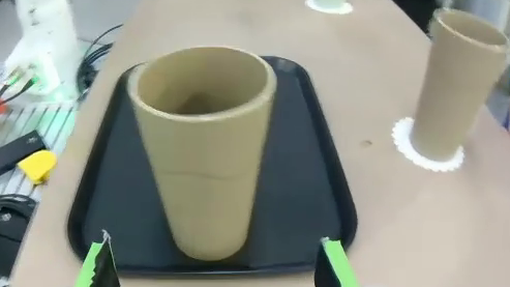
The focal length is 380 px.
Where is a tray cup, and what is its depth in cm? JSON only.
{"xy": [204, 146], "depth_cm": 20.7}
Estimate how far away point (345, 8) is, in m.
0.714
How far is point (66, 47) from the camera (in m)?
0.734
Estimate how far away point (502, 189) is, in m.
0.338
